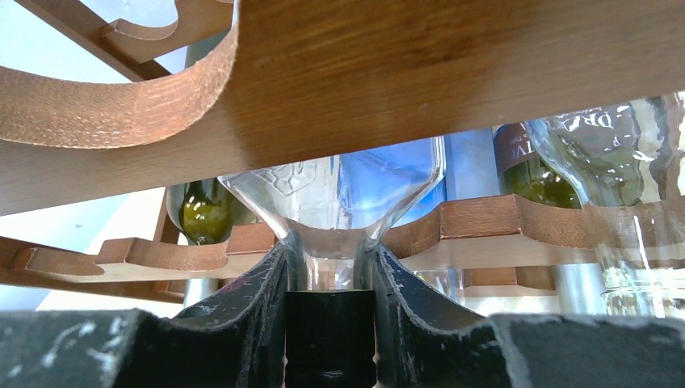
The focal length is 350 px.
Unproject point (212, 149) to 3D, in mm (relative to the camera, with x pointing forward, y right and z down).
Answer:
(61, -23, -8)

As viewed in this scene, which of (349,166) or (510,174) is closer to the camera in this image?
(349,166)

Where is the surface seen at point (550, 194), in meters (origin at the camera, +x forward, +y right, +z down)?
(0.197, 0.118, -0.001)

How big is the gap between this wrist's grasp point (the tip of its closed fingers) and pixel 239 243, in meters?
0.043

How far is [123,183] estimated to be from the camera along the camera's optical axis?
7.6cm

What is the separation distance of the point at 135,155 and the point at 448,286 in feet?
0.513

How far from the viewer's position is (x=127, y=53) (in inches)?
12.41

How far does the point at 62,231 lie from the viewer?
1.571 ft

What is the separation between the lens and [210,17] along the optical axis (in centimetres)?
27.6

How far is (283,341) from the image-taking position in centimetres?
11.7

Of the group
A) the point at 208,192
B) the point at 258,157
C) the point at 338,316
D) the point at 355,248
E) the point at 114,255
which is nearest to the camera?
the point at 258,157

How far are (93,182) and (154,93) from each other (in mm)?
28

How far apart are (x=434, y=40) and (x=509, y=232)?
0.298 feet

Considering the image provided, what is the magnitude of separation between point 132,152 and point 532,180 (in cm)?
20.5

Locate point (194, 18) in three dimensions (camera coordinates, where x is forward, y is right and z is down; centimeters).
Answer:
(27.9, -11.9, -14.3)

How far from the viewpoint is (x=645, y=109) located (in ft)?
0.334

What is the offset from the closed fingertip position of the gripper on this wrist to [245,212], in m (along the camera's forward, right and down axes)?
(0.180, -0.087, -0.006)

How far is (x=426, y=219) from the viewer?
131 millimetres

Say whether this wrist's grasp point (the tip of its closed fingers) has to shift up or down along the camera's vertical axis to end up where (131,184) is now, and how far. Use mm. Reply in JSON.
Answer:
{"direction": "up", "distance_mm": 23}

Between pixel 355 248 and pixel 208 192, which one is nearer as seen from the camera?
pixel 355 248

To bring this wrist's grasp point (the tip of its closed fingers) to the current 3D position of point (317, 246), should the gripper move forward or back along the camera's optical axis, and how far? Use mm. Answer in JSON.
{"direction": "back", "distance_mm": 25}

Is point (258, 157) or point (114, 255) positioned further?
point (114, 255)

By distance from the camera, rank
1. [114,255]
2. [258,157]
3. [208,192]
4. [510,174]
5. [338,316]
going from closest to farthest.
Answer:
[258,157] < [338,316] < [114,255] < [510,174] < [208,192]

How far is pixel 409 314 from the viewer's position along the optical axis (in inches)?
2.89

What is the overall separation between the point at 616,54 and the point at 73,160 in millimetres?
89

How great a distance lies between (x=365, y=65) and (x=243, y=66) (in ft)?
0.050

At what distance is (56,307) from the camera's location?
17.45 inches
